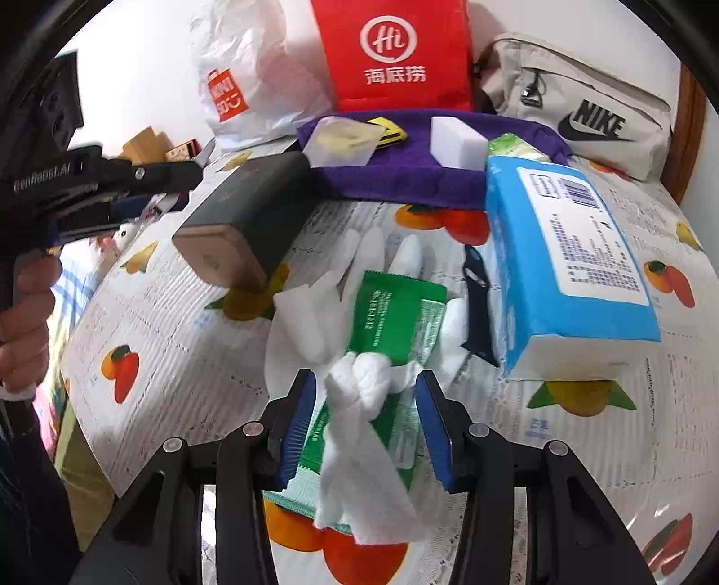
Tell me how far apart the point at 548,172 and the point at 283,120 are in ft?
1.37

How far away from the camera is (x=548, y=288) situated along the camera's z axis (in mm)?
104

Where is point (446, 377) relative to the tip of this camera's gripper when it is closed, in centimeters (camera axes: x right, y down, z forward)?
(4.4, 0.3, 1.7)

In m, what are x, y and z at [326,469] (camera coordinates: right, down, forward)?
(-0.018, 0.074, 0.109)

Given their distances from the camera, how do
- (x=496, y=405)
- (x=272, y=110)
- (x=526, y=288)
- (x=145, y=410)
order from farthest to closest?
(x=272, y=110) > (x=145, y=410) > (x=496, y=405) > (x=526, y=288)

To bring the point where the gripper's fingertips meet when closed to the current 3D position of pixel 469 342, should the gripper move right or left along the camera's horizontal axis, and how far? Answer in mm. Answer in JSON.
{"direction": "right", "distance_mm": 61}

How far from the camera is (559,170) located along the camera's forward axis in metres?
0.15

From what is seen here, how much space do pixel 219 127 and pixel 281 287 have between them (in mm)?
435

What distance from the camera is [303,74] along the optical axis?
0.34m

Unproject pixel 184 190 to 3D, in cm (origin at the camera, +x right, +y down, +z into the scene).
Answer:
(-9.9, -6.3, 11.8)

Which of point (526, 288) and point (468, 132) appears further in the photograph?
point (468, 132)

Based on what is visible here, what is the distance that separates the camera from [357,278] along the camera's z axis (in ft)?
0.59

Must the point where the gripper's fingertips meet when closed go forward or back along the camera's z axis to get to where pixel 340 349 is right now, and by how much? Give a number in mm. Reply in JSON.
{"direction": "forward", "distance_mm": 22}

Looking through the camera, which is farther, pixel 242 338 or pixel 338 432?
pixel 242 338

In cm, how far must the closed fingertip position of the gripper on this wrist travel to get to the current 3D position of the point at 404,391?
2.0

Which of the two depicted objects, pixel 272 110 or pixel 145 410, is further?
pixel 272 110

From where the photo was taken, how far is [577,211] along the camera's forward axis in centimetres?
12.7

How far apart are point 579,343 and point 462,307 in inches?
3.02

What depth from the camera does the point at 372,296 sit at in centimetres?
16.7

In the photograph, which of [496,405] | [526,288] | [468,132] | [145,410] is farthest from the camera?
[468,132]

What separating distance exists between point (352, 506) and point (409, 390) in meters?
0.06

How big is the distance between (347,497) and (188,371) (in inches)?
5.93

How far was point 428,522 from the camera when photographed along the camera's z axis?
0.338 feet

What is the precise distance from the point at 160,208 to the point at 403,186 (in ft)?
0.63

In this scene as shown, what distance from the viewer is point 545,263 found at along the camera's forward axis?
0.11 meters

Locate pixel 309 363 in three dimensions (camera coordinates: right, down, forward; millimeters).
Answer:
(-31, 32, 151)

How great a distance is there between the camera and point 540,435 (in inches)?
4.53
